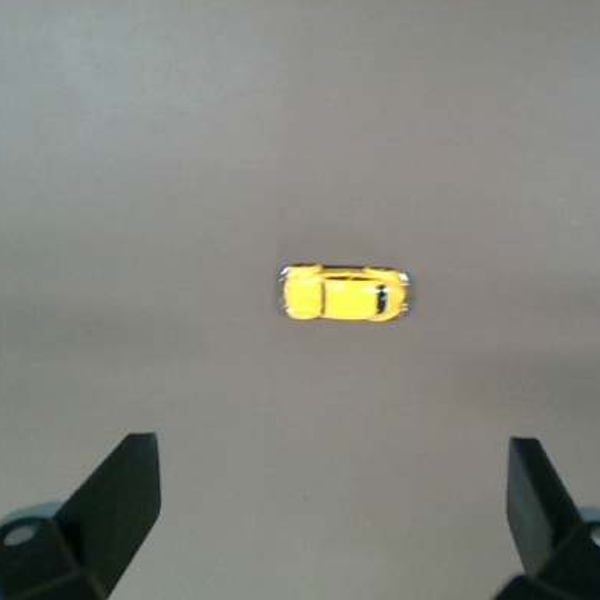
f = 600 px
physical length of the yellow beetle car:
11.1 centimetres
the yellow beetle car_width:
4.4 centimetres
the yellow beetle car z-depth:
50.4 centimetres
